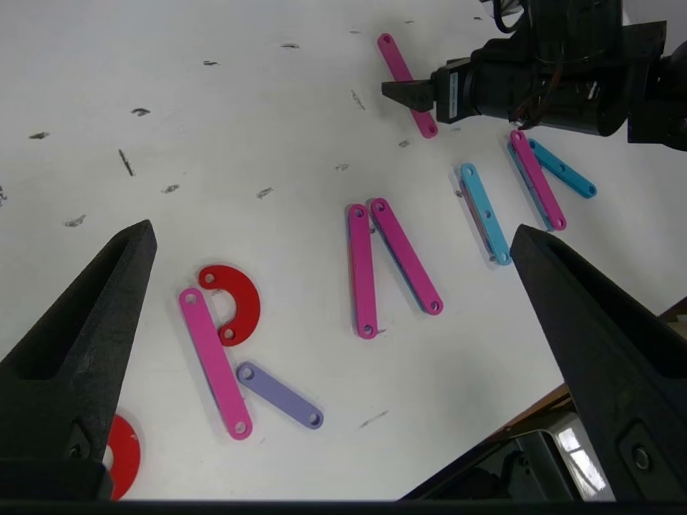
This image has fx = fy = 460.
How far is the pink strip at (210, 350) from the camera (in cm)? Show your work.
Real size: about 13.0 cm
Edges: (187, 289), (243, 438)
Size in pixels = sqrt((243 - 187)^2 + (438 - 289)^2) = 159 px
Distance = focal length * real size / size in pixels = 460 * 13.0 / 159 = 37.6 cm
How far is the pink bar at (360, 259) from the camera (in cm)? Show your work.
Real size: about 13.1 cm
Edges: (356, 204), (368, 338)
Size in pixels = sqrt((368 - 356)^2 + (338 - 204)^2) = 135 px
Distance = focal length * real size / size in pixels = 460 * 13.1 / 135 = 44.6 cm
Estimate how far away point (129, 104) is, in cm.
41.1
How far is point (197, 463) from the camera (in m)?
0.368
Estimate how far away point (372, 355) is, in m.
0.437
